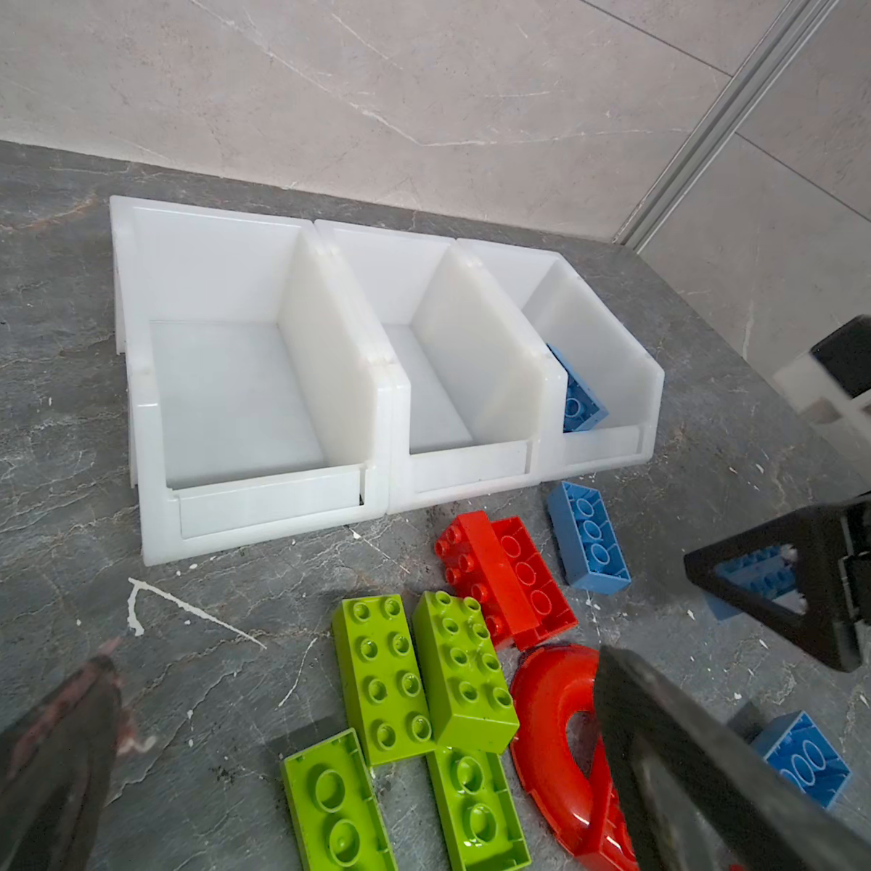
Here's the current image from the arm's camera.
Operator: Suppose another picture is butted against this photo's right edge. Is the blue brick at pixel <585, 409> nearer that shared border than the opposite edge?
Robot: Yes
Operator: Scanning the camera image from right to left, does the blue lego at pixel <590, 551> show up later than the gripper?
Robot: No
Operator: If you had to point to where the blue brick at pixel <585, 409> is, would you point right or left of centre?
Robot: Right
